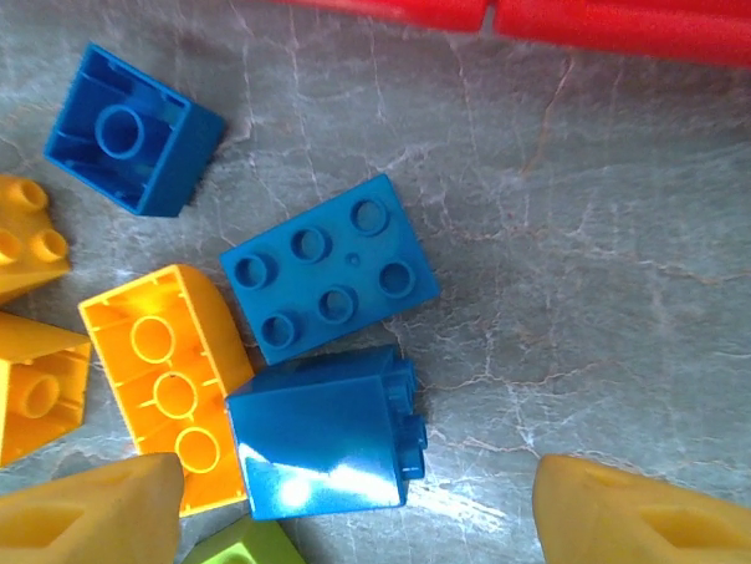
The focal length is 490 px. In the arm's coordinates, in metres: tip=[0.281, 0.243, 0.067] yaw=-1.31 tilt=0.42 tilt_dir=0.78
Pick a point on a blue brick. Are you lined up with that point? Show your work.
Blue brick: pixel (330, 435)
Going straight down, the gripper lands at: (376, 443)
Error right in the image ≈ -0.010 m
Error up in the image ≈ 0.001 m
Image right, in the arm's axes = (cos(yaw), sin(yaw)) = (cos(-1.31), sin(-1.31)) = (0.258, -0.966)
Image up, in the arm's axes = (-sin(yaw), cos(yaw)) = (0.966, 0.258)
Move = error right * image right + error up * image up = -0.010 * (0.258, -0.966) + 0.001 * (0.966, 0.258) = (-0.002, 0.010) m
New position = tip + move = (0.281, 0.243) + (-0.002, 0.010) = (0.279, 0.253) m
Length of the move = sqrt((-0.002)^2 + 0.010^2) = 0.010 m
Lined up (within 0.02 m)? 0.010 < 0.02, so yes
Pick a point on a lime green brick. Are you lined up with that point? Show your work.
Lime green brick: pixel (246, 560)
Going straight down, the gripper lands at: (376, 443)
Error right in the image ≈ -0.039 m
Error up in the image ≈ -0.044 m
Image right, in the arm's axes = (cos(yaw), sin(yaw)) = (cos(-1.31), sin(-1.31)) = (0.258, -0.966)
Image up, in the arm's axes = (-sin(yaw), cos(yaw)) = (0.966, 0.258)
Move = error right * image right + error up * image up = -0.039 * (0.258, -0.966) + (-0.044) * (0.966, 0.258) = (-0.053, 0.026) m
New position = tip + move = (0.281, 0.243) + (-0.053, 0.026) = (0.228, 0.269) m
Length of the move = sqrt((-0.053)^2 + 0.026^2) = 0.059 m
Lined up (within 0.02 m)? 0.059 >= 0.02, so no
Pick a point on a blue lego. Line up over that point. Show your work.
Blue lego: pixel (127, 136)
Going straight down, the gripper lands at: (376, 443)
Error right in the image ≈ -0.068 m
Error up in the image ≈ 0.074 m
Image right, in the arm's axes = (cos(yaw), sin(yaw)) = (cos(-1.31), sin(-1.31)) = (0.258, -0.966)
Image up, in the arm's axes = (-sin(yaw), cos(yaw)) = (0.966, 0.258)
Move = error right * image right + error up * image up = -0.068 * (0.258, -0.966) + 0.074 * (0.966, 0.258) = (0.054, 0.085) m
New position = tip + move = (0.281, 0.243) + (0.054, 0.085) = (0.335, 0.328) m
Length of the move = sqrt(0.054^2 + 0.085^2) = 0.101 m
Already lined up (within 0.02 m)? 0.101 >= 0.02, so no
